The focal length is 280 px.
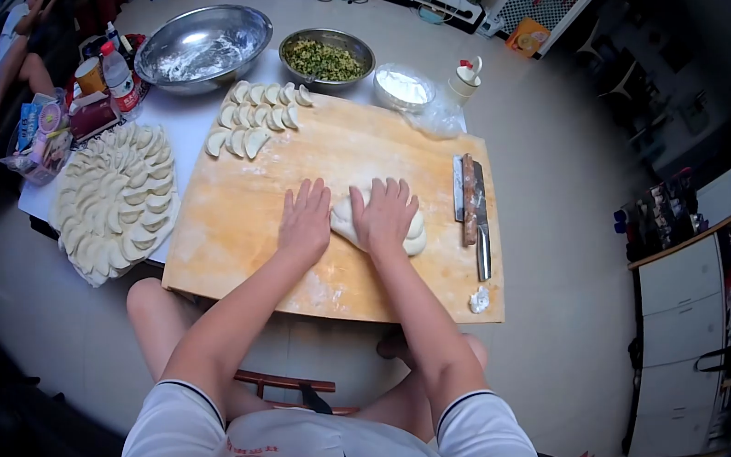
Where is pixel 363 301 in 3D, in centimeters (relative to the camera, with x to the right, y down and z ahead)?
(-0.4, 12.9, 48.7)

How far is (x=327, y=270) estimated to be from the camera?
492mm

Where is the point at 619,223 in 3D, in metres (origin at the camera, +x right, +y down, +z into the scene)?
(2.179, -0.007, 1.690)

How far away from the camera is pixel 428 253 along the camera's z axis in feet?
1.84

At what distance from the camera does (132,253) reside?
0.41 metres

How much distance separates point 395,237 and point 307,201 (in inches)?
6.92

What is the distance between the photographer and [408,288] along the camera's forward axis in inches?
15.96

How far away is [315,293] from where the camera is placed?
0.47m

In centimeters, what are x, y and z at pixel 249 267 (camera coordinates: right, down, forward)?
(-19.6, 6.7, 44.8)

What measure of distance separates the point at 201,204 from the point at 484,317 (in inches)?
23.83

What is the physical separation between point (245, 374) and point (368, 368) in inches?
15.83

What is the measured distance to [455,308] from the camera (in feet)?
1.73

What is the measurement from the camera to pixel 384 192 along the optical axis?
1.597 ft

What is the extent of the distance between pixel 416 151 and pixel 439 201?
0.13m

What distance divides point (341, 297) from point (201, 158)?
0.38 meters

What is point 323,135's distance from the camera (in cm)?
59.3

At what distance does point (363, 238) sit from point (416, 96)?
492 mm

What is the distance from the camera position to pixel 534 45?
2.01m
